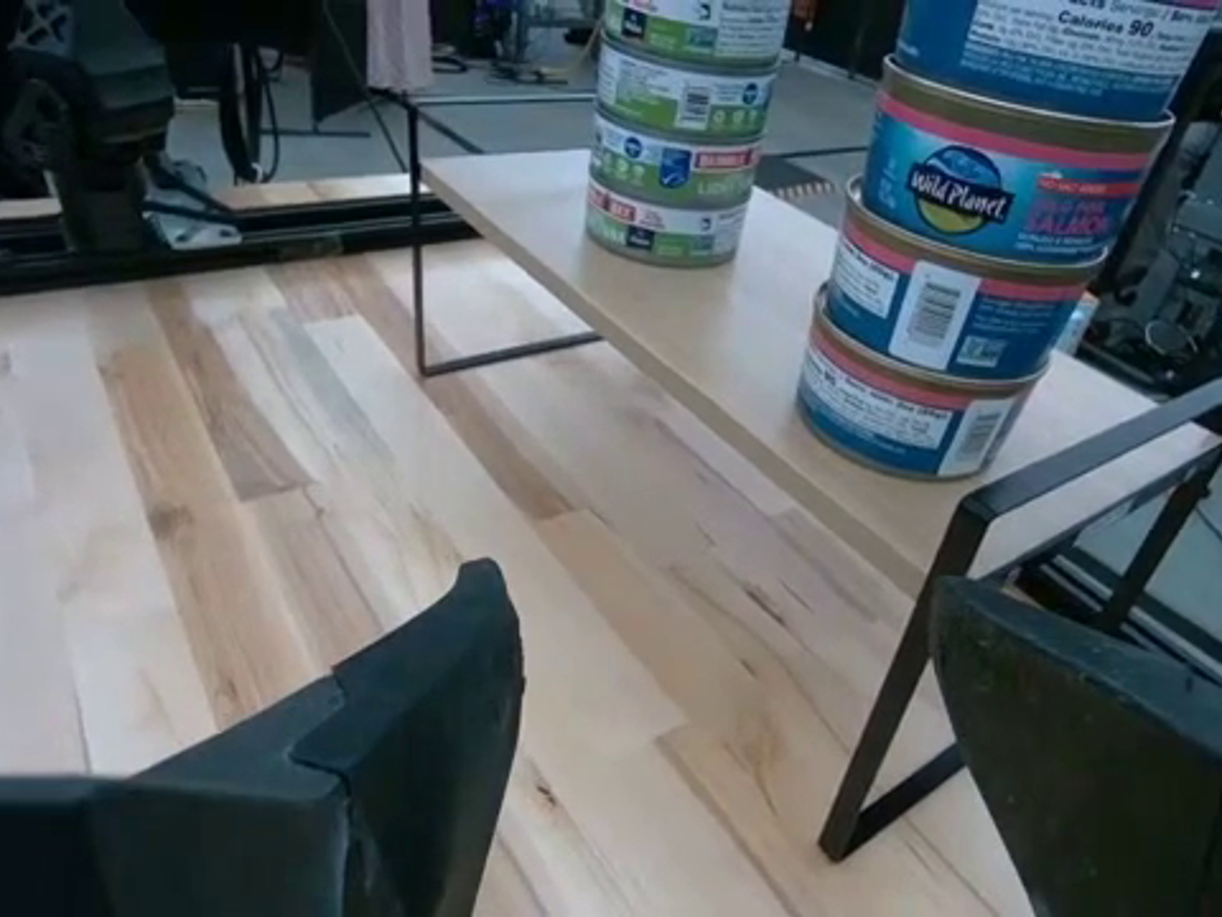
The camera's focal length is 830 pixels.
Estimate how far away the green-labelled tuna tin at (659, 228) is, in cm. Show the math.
Actual span ~ 7.8 cm
Edges: (587, 217), (738, 240)
Span in the image = sqrt((738 - 587)**2 + (240 - 217)**2) = 153 px
Depth = focal length * actual span / span in the image = 830 * 7.8 / 153 = 42.3 cm
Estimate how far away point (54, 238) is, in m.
0.622
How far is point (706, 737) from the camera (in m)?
0.370
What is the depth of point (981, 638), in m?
0.093
